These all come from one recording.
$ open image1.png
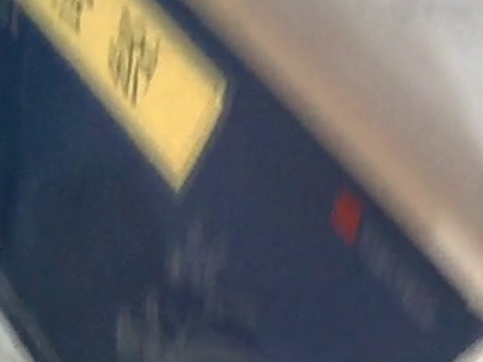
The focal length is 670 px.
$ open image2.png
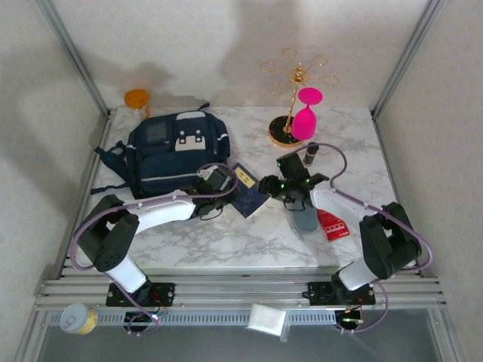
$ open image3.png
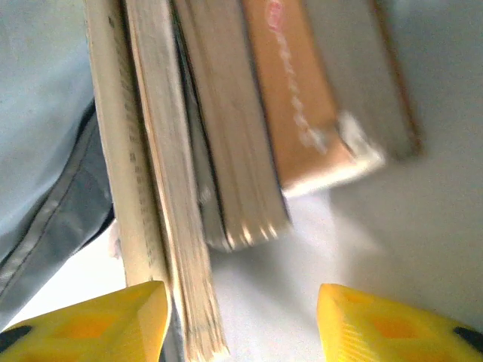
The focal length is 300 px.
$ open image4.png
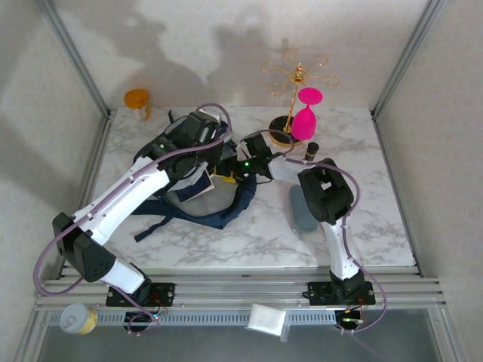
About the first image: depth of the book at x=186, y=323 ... 0.178 m
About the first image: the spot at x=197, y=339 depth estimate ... 0.176 m
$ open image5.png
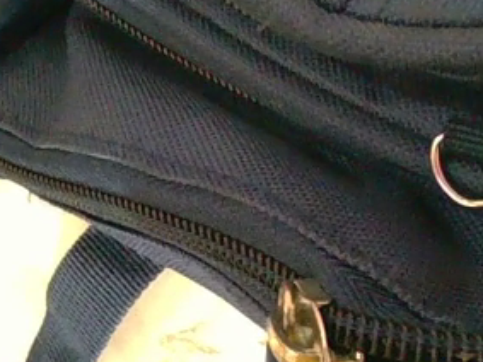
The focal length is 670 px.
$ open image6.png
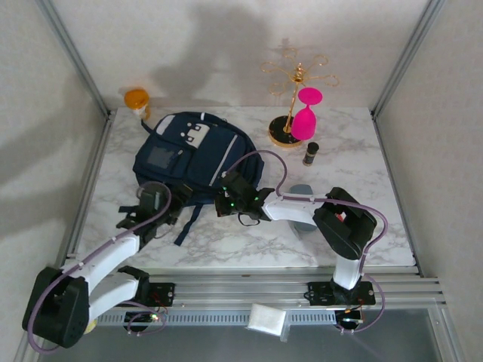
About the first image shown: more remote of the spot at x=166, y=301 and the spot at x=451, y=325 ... The spot at x=166, y=301
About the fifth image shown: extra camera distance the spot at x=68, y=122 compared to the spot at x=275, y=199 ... 0.022 m
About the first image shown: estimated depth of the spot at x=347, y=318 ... 0.144 m
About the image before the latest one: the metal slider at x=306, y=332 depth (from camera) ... 0.092 m
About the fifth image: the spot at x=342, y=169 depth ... 0.105 m
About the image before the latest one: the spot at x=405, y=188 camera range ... 0.103 m
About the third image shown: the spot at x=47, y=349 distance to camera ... 0.058 m
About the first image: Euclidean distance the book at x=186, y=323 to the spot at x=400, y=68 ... 0.085 m
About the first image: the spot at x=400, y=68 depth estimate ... 0.161 m
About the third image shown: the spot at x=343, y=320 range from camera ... 0.071 m
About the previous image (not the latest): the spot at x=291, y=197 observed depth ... 0.103 m
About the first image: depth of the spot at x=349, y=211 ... 0.140 m
